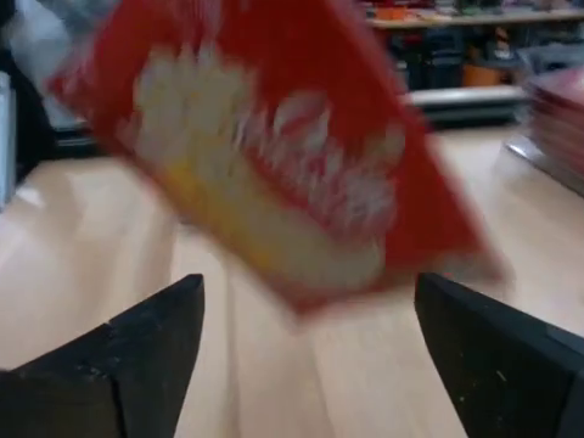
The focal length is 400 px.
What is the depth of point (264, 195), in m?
0.147
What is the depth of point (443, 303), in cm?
9.1
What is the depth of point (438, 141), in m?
0.494
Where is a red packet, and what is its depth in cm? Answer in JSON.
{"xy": [235, 91], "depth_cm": 12.5}
